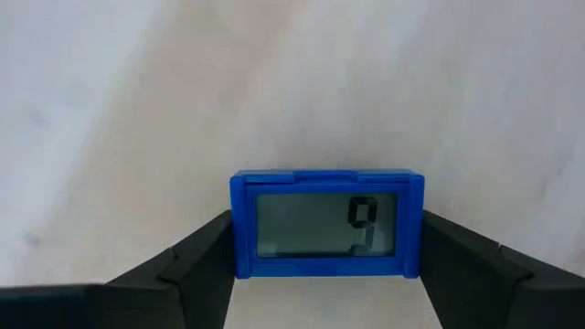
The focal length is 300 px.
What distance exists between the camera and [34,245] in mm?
126

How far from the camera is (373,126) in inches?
4.62

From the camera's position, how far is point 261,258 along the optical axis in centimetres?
10.1

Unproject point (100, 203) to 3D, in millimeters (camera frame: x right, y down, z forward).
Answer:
(-82, 15, 124)

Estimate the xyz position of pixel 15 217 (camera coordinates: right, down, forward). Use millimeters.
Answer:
(-120, 21, 126)

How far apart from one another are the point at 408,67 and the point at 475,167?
0.157 ft

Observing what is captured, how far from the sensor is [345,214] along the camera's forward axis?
10.0cm

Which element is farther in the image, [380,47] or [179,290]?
[380,47]

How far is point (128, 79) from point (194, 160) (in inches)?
1.69

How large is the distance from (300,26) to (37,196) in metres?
0.132

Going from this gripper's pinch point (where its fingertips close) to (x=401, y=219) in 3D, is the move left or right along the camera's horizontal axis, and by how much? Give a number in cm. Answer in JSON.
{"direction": "right", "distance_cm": 2.5}

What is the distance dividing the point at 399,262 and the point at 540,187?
0.068 m

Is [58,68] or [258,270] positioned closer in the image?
[258,270]

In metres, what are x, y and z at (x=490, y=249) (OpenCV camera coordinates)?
(0.047, 0.020, 0.071)

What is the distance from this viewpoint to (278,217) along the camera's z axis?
0.329ft

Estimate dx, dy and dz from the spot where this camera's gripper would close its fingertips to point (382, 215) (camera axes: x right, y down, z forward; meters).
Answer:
(0.019, -0.003, -0.010)

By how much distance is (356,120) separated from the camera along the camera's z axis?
0.118 metres

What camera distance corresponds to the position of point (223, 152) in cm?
12.1

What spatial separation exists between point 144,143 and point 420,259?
0.372 feet

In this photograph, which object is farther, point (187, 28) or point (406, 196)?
point (187, 28)

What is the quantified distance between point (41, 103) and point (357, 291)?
0.503ft

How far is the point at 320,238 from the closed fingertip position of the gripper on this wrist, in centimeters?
1.0

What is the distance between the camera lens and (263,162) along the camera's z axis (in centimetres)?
12.0

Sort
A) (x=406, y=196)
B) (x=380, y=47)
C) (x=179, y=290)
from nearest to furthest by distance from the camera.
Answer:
(x=179, y=290), (x=406, y=196), (x=380, y=47)

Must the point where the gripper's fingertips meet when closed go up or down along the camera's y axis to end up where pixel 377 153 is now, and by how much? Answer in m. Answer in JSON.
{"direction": "up", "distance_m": 0.024}

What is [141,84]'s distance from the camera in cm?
12.1

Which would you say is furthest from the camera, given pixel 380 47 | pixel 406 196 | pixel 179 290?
pixel 380 47
